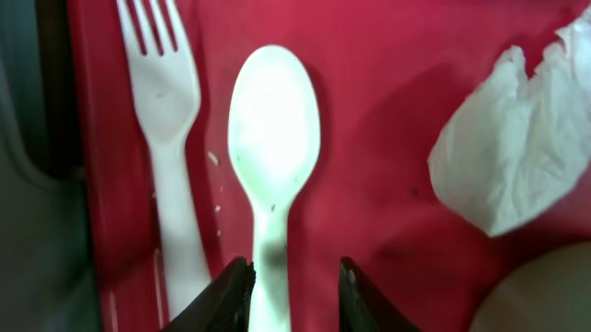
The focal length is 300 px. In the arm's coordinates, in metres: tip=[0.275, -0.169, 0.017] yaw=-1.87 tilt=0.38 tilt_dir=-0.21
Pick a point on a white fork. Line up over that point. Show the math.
White fork: pixel (166, 101)
Where the gripper would land: (295, 246)
Gap right in the image ≈ -0.049 m
Gap up in the image ≈ 0.056 m
Image right, in the arm's axes = (cos(yaw), sin(yaw)) = (cos(-1.87), sin(-1.87)) = (-0.295, -0.956)
Image up, in the arm's axes = (-sin(yaw), cos(yaw)) = (0.956, -0.295)
Move = gap right * image right + gap up * image up = -0.049 * (-0.295, -0.956) + 0.056 * (0.956, -0.295) = (0.068, 0.030) m
Target = tip + move = (0.275, -0.169) + (0.068, 0.030) = (0.343, -0.139) m
Distance to move = sqrt(0.068^2 + 0.030^2) = 0.074 m
Lined up before moving (within 0.02 m)? 0.074 >= 0.02, so no
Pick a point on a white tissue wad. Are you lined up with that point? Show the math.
White tissue wad: pixel (508, 158)
Where the gripper would land: (295, 246)
Gap right in the image ≈ 0.059 m
Gap up in the image ≈ 0.037 m
Image right, in the arm's axes = (cos(yaw), sin(yaw)) = (cos(-1.87), sin(-1.87)) = (-0.295, -0.956)
Image up, in the arm's axes = (-sin(yaw), cos(yaw)) = (0.956, -0.295)
Move = gap right * image right + gap up * image up = 0.059 * (-0.295, -0.956) + 0.037 * (0.956, -0.295) = (0.018, -0.067) m
Target = tip + move = (0.275, -0.169) + (0.018, -0.067) = (0.293, -0.236) m
Distance to move = sqrt(0.018^2 + (-0.067)^2) = 0.069 m
Lined up (within 0.02 m)? 0.069 >= 0.02, so no
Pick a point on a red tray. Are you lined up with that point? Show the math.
Red tray: pixel (388, 55)
Where the gripper would land: (295, 246)
Gap right in the image ≈ 0.034 m
Gap up in the image ≈ 0.074 m
Image right, in the arm's axes = (cos(yaw), sin(yaw)) = (cos(-1.87), sin(-1.87)) = (-0.295, -0.956)
Image up, in the arm's axes = (-sin(yaw), cos(yaw)) = (0.956, -0.295)
Move = gap right * image right + gap up * image up = 0.034 * (-0.295, -0.956) + 0.074 * (0.956, -0.295) = (0.061, -0.054) m
Target = tip + move = (0.275, -0.169) + (0.061, -0.054) = (0.336, -0.223) m
Distance to move = sqrt(0.061^2 + (-0.054)^2) = 0.081 m
Lined up (within 0.02 m)? 0.081 >= 0.02, so no
